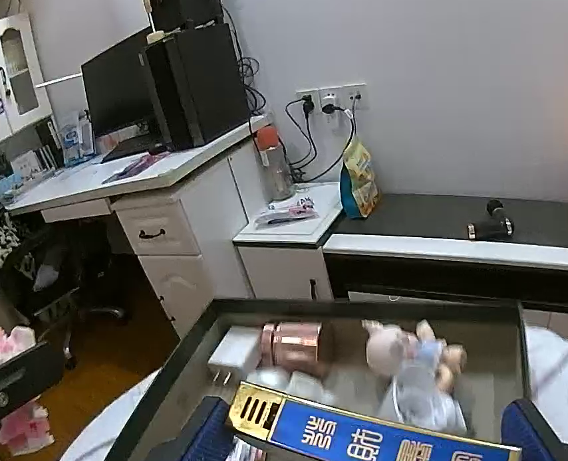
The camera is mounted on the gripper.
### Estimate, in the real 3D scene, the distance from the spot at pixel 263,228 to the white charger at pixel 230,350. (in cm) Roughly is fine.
approximately 94 cm

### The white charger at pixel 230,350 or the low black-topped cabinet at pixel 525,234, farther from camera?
the low black-topped cabinet

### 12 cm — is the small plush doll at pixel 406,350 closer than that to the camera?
no

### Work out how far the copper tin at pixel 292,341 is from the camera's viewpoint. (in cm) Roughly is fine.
approximately 33 cm

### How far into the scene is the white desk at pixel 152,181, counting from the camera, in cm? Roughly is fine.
approximately 111 cm

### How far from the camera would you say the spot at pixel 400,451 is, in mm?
approximately 82 mm

